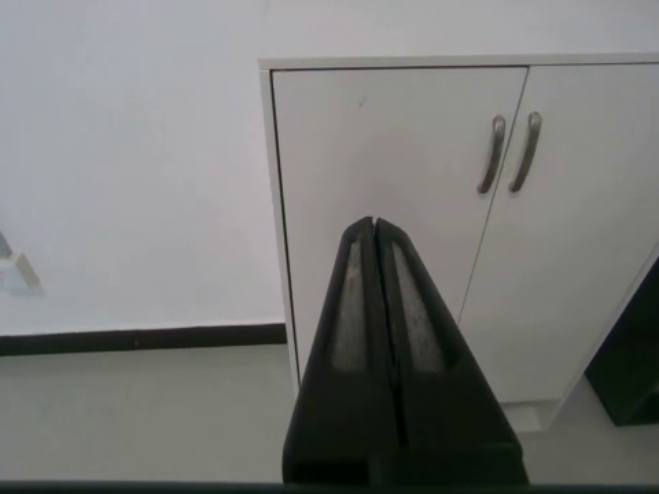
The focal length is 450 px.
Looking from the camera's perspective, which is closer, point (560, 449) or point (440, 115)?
point (440, 115)

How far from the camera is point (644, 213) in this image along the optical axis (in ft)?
2.047

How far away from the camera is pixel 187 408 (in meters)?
1.099

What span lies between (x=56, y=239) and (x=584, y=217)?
1.014 meters

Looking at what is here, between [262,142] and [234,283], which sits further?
[234,283]

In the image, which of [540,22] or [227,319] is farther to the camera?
[227,319]

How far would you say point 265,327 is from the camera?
3.876ft

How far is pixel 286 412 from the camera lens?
109.4 centimetres

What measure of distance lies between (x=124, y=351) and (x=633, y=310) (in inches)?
49.48

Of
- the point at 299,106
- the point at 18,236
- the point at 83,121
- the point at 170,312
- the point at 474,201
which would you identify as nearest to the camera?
the point at 299,106

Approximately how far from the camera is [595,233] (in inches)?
25.35

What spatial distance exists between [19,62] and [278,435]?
0.904 m

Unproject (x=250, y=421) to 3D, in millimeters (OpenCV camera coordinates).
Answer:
(-194, 424, 1076)

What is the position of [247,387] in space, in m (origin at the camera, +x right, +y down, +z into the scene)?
(-0.212, 0.359, 1.136)

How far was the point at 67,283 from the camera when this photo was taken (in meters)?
1.056

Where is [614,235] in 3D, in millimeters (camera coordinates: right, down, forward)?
(418, -17, 648)

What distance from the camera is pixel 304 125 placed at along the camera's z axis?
499mm

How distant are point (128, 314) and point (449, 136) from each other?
94.6 centimetres

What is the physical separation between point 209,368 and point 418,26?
961mm

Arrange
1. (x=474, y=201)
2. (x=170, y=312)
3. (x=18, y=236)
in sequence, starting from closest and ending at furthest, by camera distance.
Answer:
(x=474, y=201) → (x=18, y=236) → (x=170, y=312)

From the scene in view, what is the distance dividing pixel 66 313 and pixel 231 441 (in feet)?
1.717

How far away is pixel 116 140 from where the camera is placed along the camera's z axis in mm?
835

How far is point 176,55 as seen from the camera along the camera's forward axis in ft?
2.451
